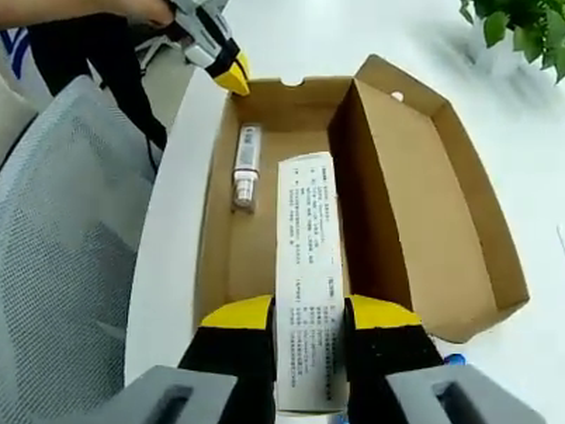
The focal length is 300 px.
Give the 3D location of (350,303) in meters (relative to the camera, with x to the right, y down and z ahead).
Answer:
(0.026, 0.036, 0.109)

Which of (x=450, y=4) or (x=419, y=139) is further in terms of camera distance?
(x=450, y=4)

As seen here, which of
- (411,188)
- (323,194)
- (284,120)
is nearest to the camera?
(323,194)

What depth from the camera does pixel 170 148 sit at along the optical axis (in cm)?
39.7

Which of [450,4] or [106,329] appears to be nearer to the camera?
[106,329]

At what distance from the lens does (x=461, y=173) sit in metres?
0.325

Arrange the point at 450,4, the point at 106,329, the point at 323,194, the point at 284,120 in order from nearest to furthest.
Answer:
the point at 323,194, the point at 106,329, the point at 284,120, the point at 450,4

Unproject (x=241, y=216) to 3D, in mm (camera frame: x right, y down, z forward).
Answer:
(-47, 6, 334)

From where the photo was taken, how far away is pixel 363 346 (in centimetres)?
8.1

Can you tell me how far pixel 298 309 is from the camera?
0.372ft

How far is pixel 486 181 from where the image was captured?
28.9 centimetres

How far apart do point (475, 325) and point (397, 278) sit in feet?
0.263

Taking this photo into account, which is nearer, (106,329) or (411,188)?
(411,188)

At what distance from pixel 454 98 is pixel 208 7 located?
0.435 m

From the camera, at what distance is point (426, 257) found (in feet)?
0.740

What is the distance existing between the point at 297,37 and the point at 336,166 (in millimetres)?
368

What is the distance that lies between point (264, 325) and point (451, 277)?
8.18 inches

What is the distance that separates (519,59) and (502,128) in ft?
0.730

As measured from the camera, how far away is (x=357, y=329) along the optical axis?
9.0 cm

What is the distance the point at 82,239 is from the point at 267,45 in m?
0.495

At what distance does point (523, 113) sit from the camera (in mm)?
419

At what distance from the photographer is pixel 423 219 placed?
0.249 meters

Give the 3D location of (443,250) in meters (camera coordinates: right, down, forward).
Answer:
(0.147, 0.040, 0.244)
